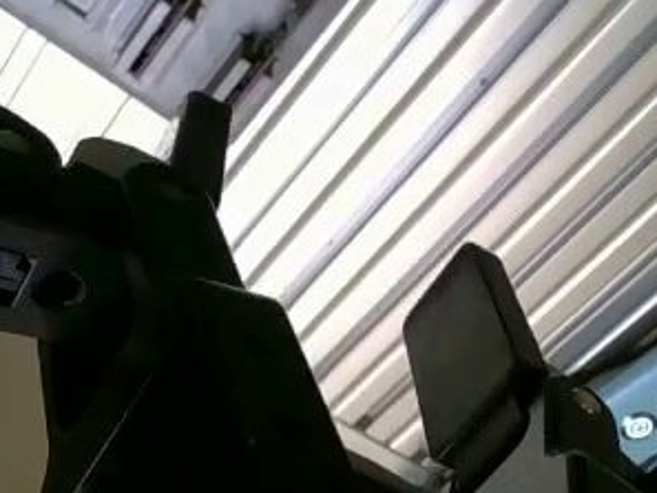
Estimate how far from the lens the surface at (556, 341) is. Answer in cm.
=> approx. 43.5 centimeters
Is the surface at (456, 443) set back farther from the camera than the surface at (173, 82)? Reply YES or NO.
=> NO
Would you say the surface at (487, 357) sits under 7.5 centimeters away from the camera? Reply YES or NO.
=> NO
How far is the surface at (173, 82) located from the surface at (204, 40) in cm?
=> approx. 2.2 centimeters
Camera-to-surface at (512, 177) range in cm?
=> approx. 38.6 centimeters
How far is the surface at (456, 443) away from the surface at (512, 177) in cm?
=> approx. 26.9 centimeters
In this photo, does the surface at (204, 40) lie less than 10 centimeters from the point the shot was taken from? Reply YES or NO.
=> NO
